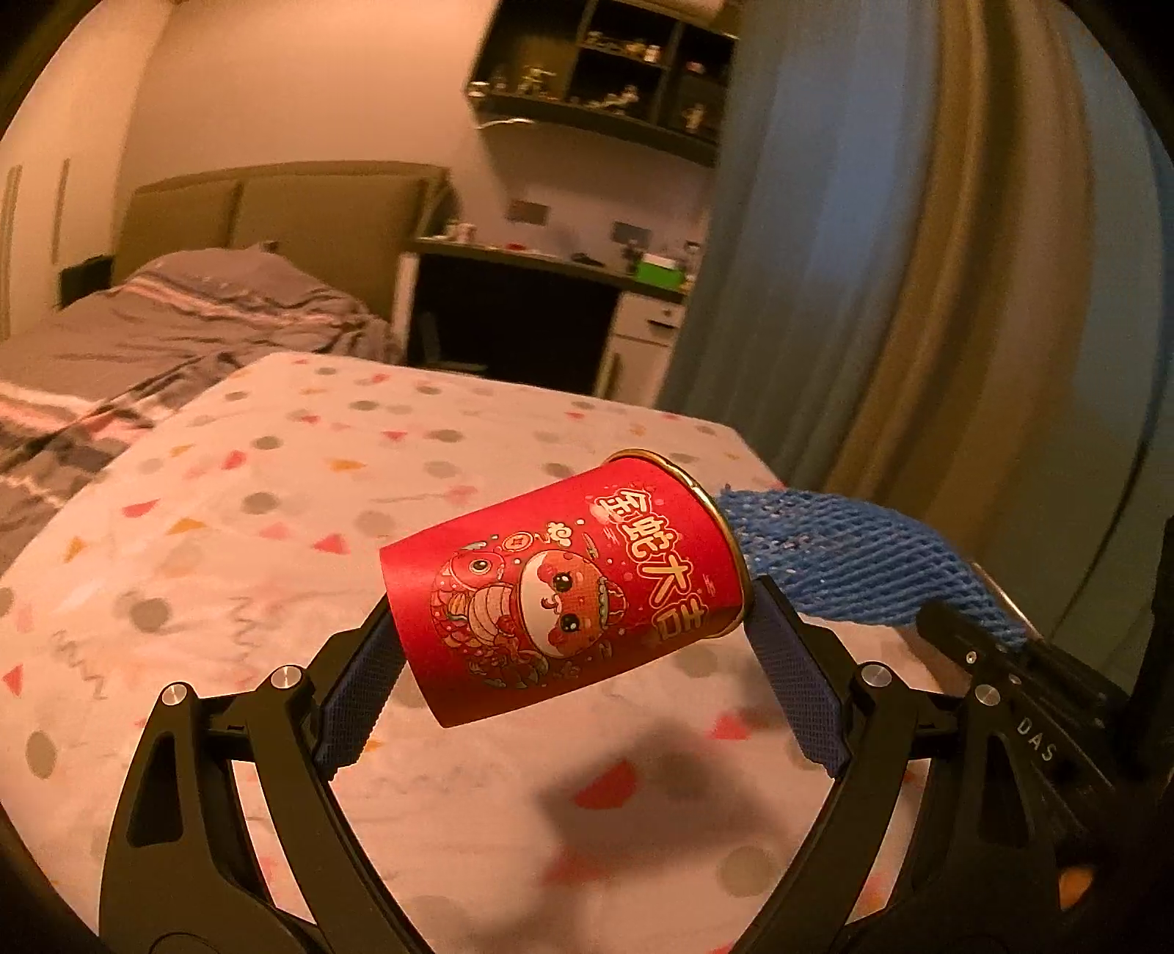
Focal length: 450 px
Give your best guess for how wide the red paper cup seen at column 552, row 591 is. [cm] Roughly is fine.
Roughly 5cm.
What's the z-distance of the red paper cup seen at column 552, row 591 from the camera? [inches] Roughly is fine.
Roughly 4in.
